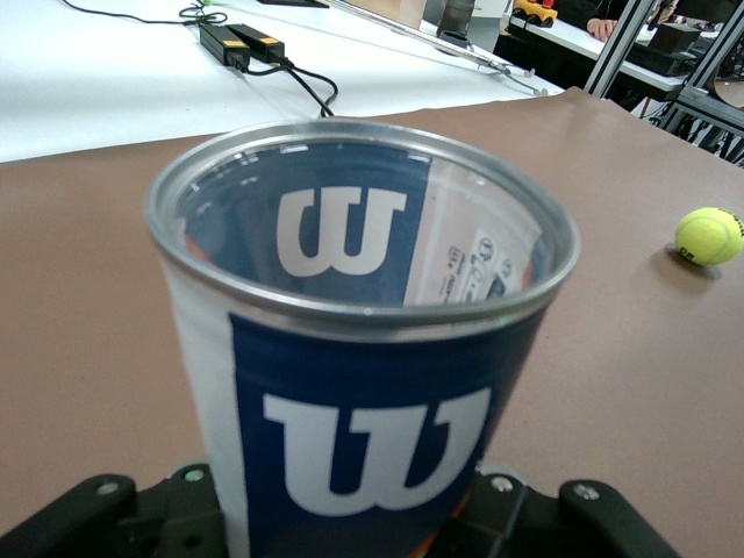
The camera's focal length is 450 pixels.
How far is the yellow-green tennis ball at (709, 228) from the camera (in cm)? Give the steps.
Real span ≈ 6.5 cm
Edge pixels: (709, 207), (709, 263)
Apparent span = 263 - 207 = 56 px
Depth = focal length × real span / apparent span = 450 × 6.5 / 56 = 52.2 cm
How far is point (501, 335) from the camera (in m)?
0.074
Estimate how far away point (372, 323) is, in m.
0.065
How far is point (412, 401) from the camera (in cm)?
7.2
